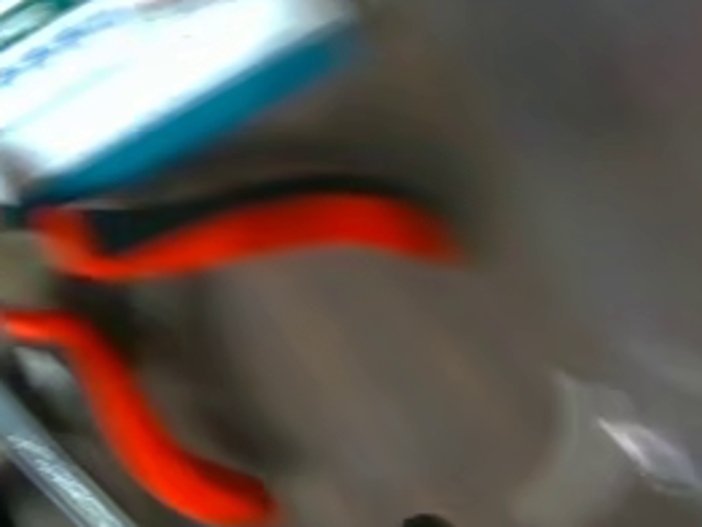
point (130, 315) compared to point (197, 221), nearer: point (197, 221)
